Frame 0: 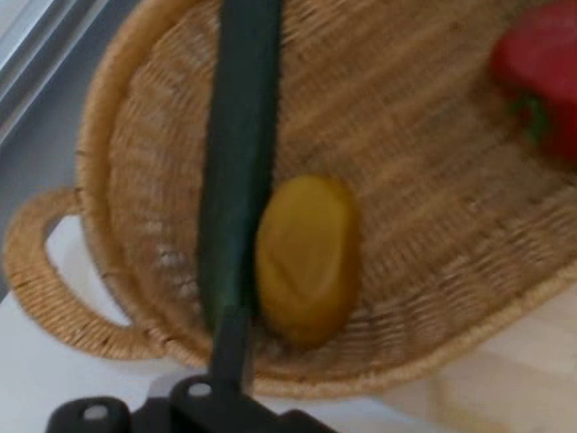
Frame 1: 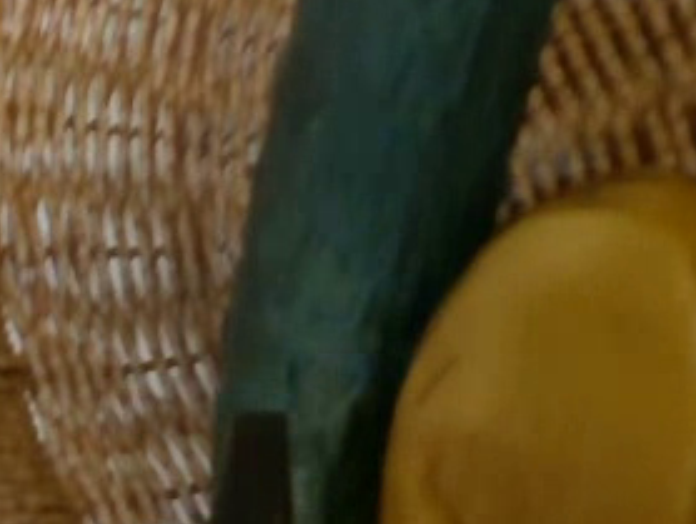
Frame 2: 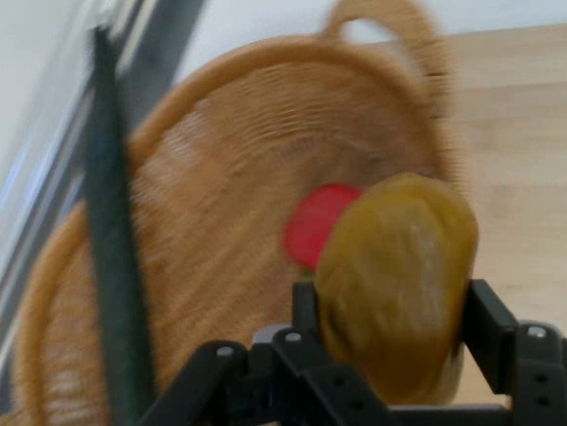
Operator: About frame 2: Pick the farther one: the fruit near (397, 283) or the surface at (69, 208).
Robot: surface at (69, 208)
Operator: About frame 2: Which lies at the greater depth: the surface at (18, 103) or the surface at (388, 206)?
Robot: surface at (18, 103)
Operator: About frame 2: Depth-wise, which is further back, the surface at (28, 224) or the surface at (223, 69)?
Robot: surface at (28, 224)
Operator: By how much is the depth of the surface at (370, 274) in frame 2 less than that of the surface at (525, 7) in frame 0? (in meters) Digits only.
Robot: 0.308
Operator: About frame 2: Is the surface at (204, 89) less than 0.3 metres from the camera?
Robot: nope
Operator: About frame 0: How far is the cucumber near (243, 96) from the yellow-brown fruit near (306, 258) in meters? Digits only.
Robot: 0.096
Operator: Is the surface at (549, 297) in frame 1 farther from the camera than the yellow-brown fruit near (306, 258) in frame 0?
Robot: nope
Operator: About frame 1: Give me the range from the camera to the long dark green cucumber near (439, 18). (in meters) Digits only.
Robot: 0.218
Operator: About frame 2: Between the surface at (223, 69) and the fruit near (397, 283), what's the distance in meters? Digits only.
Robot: 0.314
